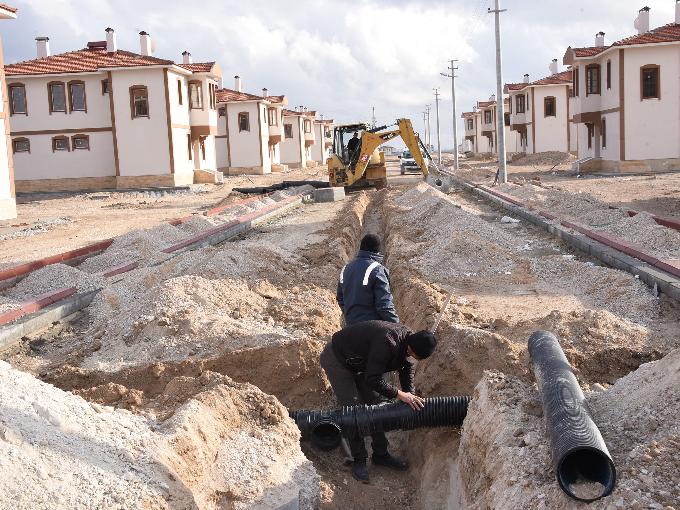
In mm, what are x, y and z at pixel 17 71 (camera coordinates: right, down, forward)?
(-15915, -9047, 30414)

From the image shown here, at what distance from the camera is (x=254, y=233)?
15132 mm

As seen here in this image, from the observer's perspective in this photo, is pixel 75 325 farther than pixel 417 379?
Yes

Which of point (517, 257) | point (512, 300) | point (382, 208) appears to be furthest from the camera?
point (382, 208)

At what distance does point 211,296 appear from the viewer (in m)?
7.66

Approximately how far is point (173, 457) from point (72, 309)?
17.0 feet

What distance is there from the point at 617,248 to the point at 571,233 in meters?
2.00

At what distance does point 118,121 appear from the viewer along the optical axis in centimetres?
3051

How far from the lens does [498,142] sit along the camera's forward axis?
23015mm

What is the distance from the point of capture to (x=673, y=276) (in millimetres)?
7743

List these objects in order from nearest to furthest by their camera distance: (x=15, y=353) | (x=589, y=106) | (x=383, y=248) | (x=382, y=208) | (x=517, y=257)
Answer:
1. (x=15, y=353)
2. (x=517, y=257)
3. (x=383, y=248)
4. (x=382, y=208)
5. (x=589, y=106)

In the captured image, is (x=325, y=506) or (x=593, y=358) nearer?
(x=325, y=506)

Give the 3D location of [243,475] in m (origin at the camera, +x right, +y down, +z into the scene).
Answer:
(-0.62, 1.43, 4.01)

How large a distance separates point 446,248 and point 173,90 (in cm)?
2387

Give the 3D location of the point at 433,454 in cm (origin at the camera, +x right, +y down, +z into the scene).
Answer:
(77, 164, 511)

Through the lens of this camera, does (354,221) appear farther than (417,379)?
Yes

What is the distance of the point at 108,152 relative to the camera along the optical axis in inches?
1227

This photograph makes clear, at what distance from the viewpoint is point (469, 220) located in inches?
533

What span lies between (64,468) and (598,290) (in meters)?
6.95

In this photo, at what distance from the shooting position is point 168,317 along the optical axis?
22.9ft

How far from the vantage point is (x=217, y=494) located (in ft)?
12.6

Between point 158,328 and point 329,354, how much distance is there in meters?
2.56

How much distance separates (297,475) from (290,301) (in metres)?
3.90
